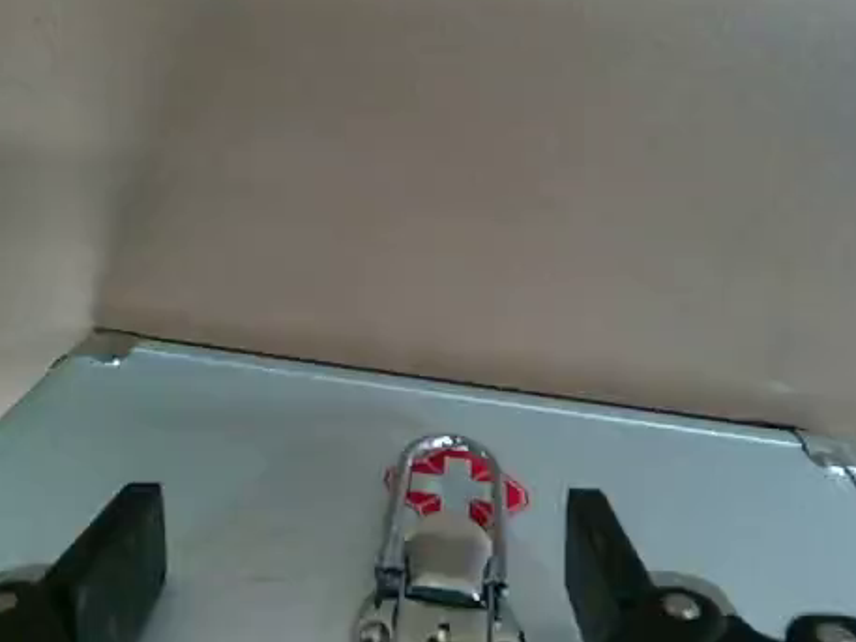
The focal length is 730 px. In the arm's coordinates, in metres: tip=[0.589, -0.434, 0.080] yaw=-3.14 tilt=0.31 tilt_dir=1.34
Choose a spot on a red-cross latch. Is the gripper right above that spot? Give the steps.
Red-cross latch: pixel (444, 511)
Spot straight below the gripper: (403, 325)
Gap right in the image ≈ 0.016 m
Gap up in the image ≈ -0.008 m
Image right, in the arm's axes = (cos(yaw), sin(yaw)) = (cos(-3.14), sin(-3.14)) = (-1.000, -0.002)
Image up, in the arm's axes = (-sin(yaw), cos(yaw)) = (0.002, -1.000)
Move = gap right * image right + gap up * image up = 0.016 * (-1.000, -0.002) + (-0.008) * (0.002, -1.000) = (-0.016, 0.008) m
Goal = tip + move = (0.589, -0.434) + (-0.016, 0.008) = (0.573, -0.426) m
Distance to move = sqrt((-0.016)^2 + 0.008^2) = 0.018 m
Lined up (within 0.02 m)? 0.018 < 0.02, so yes
